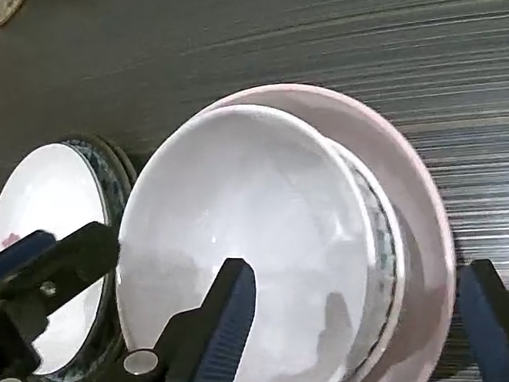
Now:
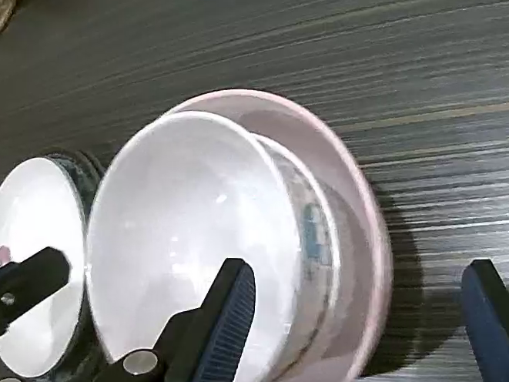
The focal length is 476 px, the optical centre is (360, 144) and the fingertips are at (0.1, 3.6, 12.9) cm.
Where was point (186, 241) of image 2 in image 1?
[228, 240]
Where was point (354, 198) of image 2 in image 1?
[412, 205]
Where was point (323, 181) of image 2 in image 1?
[383, 186]
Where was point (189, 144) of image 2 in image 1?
[240, 138]
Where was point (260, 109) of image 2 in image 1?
[319, 106]
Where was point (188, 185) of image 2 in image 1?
[236, 180]
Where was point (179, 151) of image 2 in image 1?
[229, 144]
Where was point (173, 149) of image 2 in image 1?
[223, 142]
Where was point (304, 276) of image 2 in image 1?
[374, 287]
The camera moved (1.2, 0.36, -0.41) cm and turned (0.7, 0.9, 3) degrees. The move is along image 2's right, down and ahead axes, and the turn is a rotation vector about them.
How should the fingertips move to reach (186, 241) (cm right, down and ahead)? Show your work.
In image 1: (228, 240)
Lens distortion: too large to triangulate
Estimated depth ≈ 18.9 cm
Right of the camera ≈ -7.3 cm
Down from the camera ≈ 4.1 cm
Offset = (right, down, depth) - fingertips = (-7.3, 4.1, 18.9) - (0.1, 3.6, 12.9) = (-7.4, 0.5, 6.0) cm
Between the fingers? no
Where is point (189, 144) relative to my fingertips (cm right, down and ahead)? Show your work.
In image 1: (240, 138)
Lens distortion: too large to triangulate
Estimated depth ≈ 17.3 cm
Right of the camera ≈ -6.5 cm
Down from the camera ≈ 0.0 cm
Offset = (right, down, depth) - fingertips = (-6.5, 0.0, 17.3) - (0.1, 3.6, 12.9) = (-6.6, -3.6, 4.4) cm
Between the fingers? no
